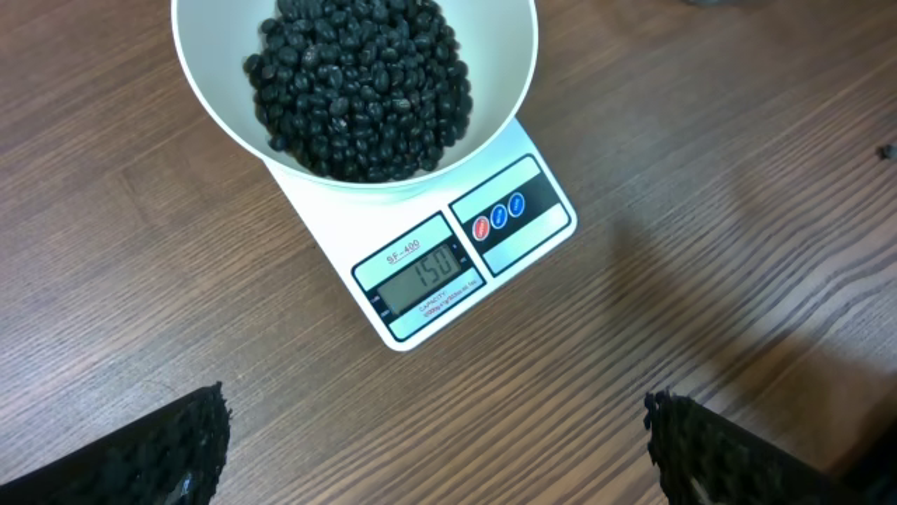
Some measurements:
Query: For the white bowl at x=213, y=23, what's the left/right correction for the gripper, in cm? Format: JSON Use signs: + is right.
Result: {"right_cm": -12}
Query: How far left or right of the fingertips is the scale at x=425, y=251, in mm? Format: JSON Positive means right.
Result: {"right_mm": -15}
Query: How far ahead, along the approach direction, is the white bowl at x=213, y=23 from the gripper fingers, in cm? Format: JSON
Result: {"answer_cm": 18}
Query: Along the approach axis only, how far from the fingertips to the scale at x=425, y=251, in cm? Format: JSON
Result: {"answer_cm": 18}
